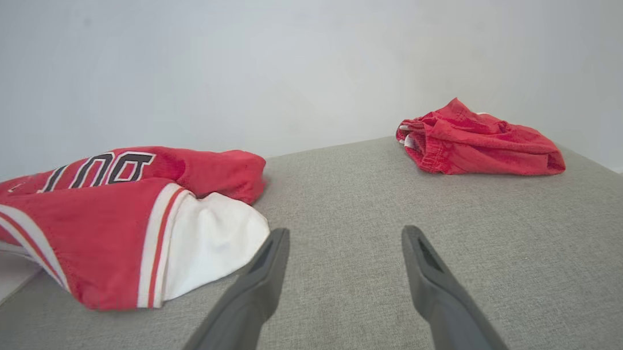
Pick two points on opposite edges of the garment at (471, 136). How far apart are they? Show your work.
True size ≈ 17.3 cm
Opposite edges: (396, 135), (545, 137)
Apparent size = sqrt((545 - 396)^2 + (137 - 135)^2) = 149 px
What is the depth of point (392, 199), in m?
0.281
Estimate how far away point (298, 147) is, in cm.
60.1
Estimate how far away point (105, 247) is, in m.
0.204
